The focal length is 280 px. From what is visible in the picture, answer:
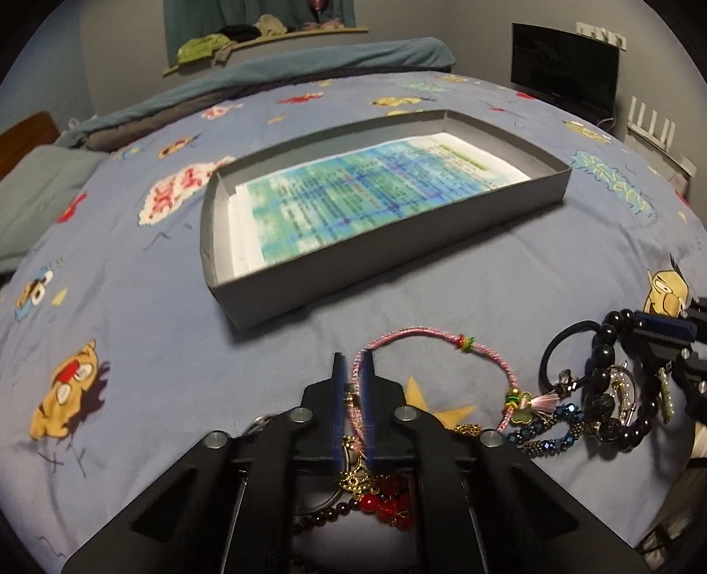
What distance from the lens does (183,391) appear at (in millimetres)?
121

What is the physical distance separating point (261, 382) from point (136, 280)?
168mm

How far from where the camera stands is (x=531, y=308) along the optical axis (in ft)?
0.430

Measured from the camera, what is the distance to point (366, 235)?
0.133 meters

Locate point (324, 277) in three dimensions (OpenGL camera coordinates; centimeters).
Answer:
(-1.5, 0.5, -14.2)

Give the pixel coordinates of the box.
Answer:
(336,279)

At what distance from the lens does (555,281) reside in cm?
14.0

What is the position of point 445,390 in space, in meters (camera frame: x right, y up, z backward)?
(0.041, -0.046, -0.113)

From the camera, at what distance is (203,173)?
0.313m

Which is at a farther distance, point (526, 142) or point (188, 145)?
point (188, 145)

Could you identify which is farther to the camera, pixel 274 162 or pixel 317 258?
pixel 274 162

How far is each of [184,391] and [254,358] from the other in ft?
0.151

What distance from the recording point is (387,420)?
7.9cm

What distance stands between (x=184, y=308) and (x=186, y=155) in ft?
1.322

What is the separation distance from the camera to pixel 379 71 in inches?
35.16

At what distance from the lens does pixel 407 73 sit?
85.4 cm

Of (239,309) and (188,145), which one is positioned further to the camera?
(188,145)

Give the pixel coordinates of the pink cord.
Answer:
(417, 334)

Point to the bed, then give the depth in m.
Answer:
(175, 319), 0.157 m

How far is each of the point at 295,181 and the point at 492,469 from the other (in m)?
0.271
